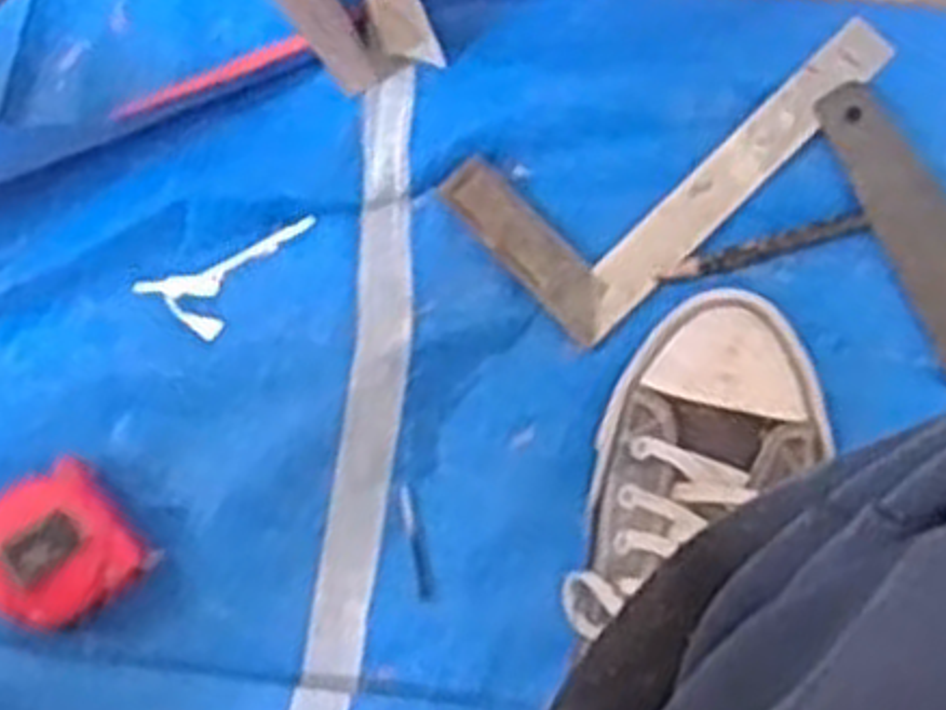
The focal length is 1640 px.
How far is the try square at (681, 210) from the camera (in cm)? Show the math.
Endpoints: (540, 309), (866, 20)
True size: about 20.4 cm
Size in the image = sqrt((866 - 540)^2 + (309 - 20)^2) = 436 px
Depth = focal length * true size / size in the image = 1640 * 20.4 / 436 = 76.7 cm
